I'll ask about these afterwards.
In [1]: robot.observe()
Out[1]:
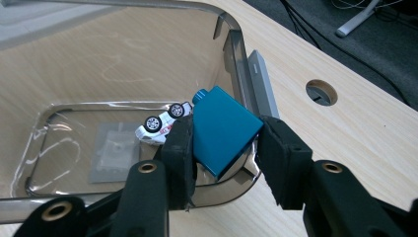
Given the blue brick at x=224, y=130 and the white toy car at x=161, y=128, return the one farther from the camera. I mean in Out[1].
the white toy car

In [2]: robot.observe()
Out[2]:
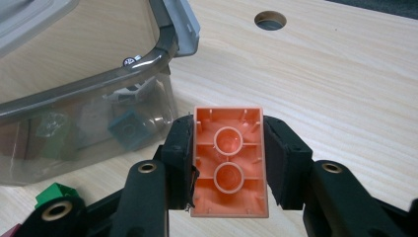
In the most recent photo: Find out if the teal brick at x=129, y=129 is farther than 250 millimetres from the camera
no

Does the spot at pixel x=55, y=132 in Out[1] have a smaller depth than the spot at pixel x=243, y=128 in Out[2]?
no

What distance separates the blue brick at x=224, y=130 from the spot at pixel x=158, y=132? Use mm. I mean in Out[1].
135 millimetres

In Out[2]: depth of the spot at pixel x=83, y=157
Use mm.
214 millimetres

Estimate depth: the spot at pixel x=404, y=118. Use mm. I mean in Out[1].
318 millimetres

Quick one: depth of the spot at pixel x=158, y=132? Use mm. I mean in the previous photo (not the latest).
215 millimetres

